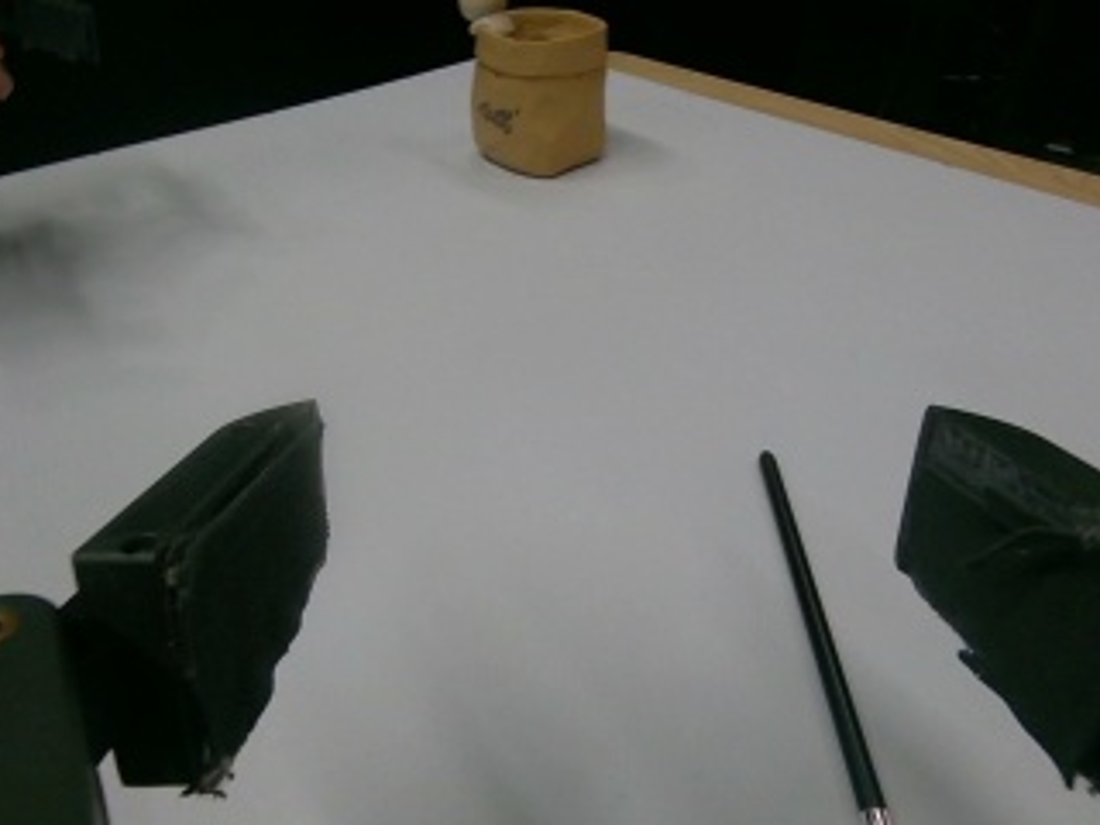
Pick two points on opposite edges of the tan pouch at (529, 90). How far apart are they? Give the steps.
True size ≈ 7.4 cm
Opposite edges: (476, 88), (603, 93)
Size in pixels = √((603 - 476)² + (93 - 88)²) = 127 px
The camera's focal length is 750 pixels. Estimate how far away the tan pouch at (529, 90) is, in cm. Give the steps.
Distance = focal length × true size / size in pixels = 750 × 7.4 / 127 = 43.7 cm
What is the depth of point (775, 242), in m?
0.366
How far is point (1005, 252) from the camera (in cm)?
34.8
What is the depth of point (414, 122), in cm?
53.4
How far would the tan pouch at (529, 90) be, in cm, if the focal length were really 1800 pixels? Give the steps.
Distance = focal length × true size / size in pixels = 1800 × 7.4 / 127 = 104.9 cm
